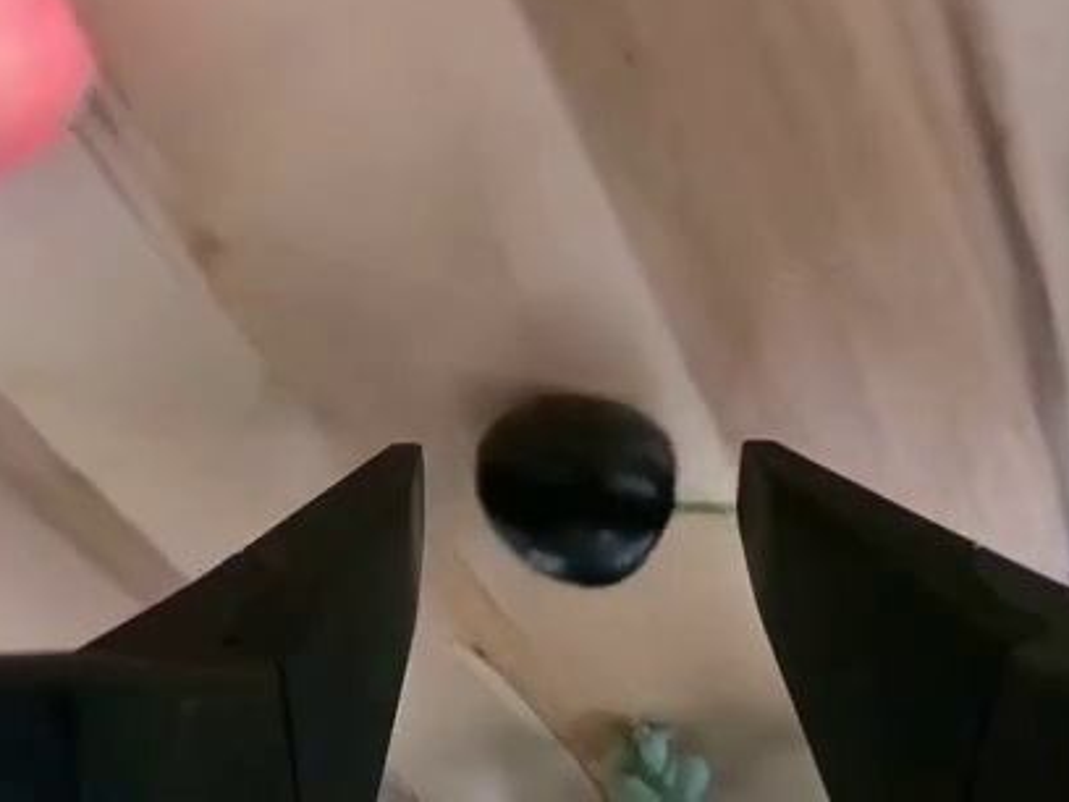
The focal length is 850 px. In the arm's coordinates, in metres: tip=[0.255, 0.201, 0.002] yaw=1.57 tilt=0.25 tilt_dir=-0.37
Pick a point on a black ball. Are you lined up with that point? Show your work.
Black ball: at (575, 452)
Going straight down, the gripper lands at: (592, 473)
Gap right in the picture: about -0.002 m
Gap up in the picture: about 0.002 m
Picture right, in the arm's axes = (cos(yaw), sin(yaw)) = (cos(1.57), sin(1.57)) = (0.001, 1.000)
Picture up, in the arm's axes = (-sin(yaw), cos(yaw)) = (-1.000, 0.001)
Move = gap right * picture right + gap up * picture up = -0.002 * (0.001, 1.000) + 0.002 * (-1.000, 0.001) = (-0.002, -0.002) m
Target = tip + move = (0.255, 0.201) + (-0.002, -0.002) = (0.253, 0.199) m
Length of the move = sqrt((-0.002)^2 + (-0.002)^2) = 0.003 m
Lined up (within 0.02 m)? 0.003 < 0.02, so yes
